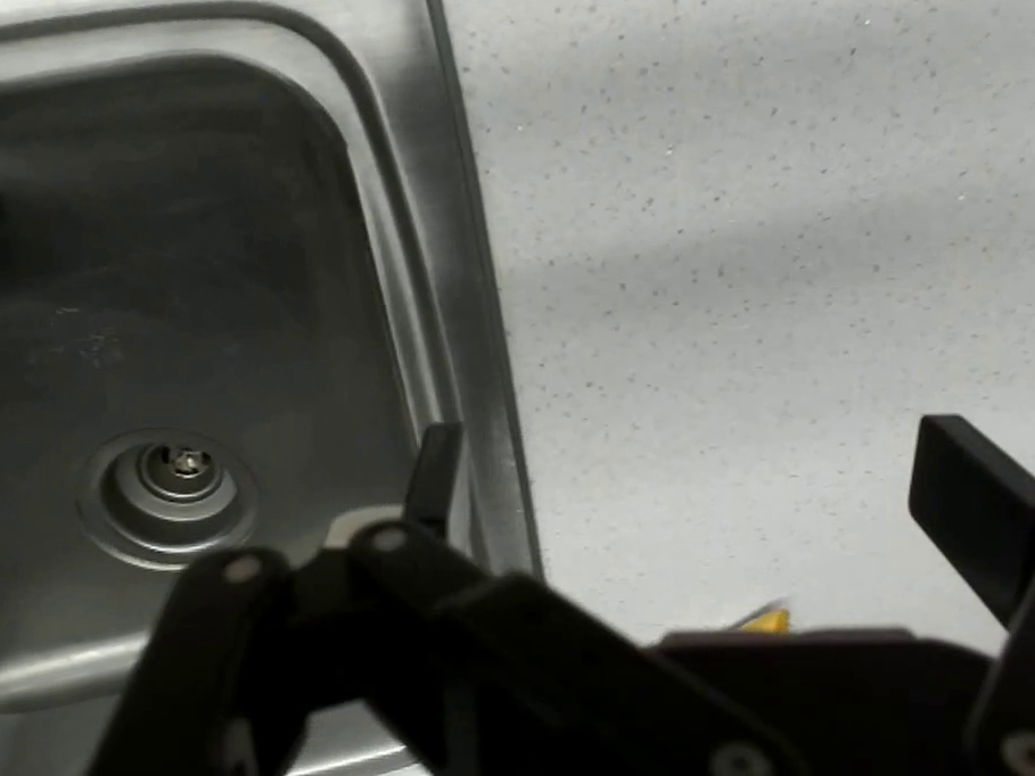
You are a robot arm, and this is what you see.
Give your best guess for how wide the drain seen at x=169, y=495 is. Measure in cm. 11.2 centimetres.
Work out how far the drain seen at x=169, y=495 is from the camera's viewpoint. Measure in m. 0.578 metres.
